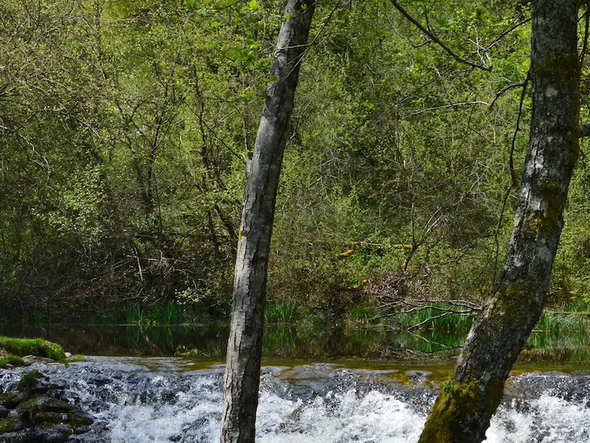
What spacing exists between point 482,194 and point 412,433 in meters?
8.91

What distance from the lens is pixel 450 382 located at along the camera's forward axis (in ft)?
12.2

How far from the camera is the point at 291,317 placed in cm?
1864

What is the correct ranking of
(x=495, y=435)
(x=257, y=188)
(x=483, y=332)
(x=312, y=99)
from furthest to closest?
1. (x=312, y=99)
2. (x=495, y=435)
3. (x=257, y=188)
4. (x=483, y=332)

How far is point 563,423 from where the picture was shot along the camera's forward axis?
10496 millimetres

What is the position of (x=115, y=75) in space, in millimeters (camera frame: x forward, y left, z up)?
(18759, 3255, 2660)

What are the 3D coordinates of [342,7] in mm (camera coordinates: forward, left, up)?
(4272, -198, 885)

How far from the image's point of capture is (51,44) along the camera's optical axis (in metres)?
15.6

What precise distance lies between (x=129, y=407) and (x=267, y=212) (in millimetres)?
7136

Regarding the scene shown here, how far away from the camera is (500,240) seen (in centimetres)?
1640

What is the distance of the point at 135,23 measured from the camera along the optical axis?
22299mm

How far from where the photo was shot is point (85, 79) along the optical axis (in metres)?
16.6

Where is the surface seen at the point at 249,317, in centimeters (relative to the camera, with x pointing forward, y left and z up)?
(502, 22, -46)

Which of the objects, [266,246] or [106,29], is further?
[106,29]

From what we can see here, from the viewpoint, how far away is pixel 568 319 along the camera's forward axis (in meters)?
18.0

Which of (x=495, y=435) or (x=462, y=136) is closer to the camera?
(x=495, y=435)

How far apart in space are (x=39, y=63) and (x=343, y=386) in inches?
263

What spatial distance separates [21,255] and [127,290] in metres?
2.37

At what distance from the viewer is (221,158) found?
770 inches

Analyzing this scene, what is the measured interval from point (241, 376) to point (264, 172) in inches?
39.4

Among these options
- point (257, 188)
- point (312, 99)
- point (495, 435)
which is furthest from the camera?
point (312, 99)

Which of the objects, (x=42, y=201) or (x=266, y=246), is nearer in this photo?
(x=266, y=246)

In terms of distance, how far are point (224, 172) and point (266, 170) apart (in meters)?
14.5
